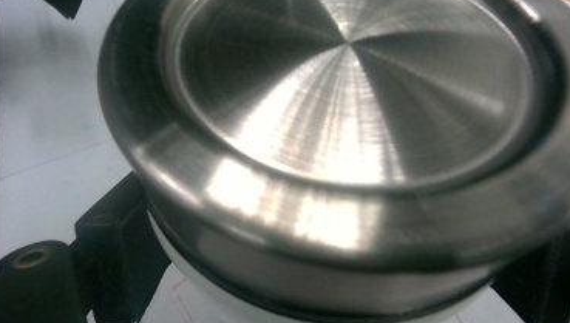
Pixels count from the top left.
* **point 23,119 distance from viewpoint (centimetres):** 23.7
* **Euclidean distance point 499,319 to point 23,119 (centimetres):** 31.6
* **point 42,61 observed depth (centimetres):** 27.5
